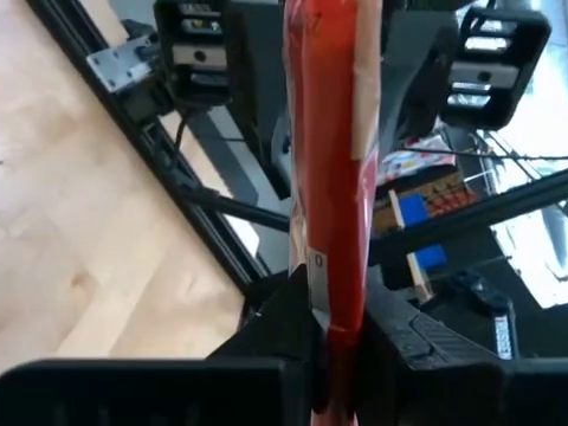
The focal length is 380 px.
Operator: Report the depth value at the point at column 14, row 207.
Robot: about 35.3cm
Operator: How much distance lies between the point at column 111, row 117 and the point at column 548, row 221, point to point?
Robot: about 420.3cm
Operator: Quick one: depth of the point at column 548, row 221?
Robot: about 364.8cm
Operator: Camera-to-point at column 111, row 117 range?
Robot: about 52.6cm
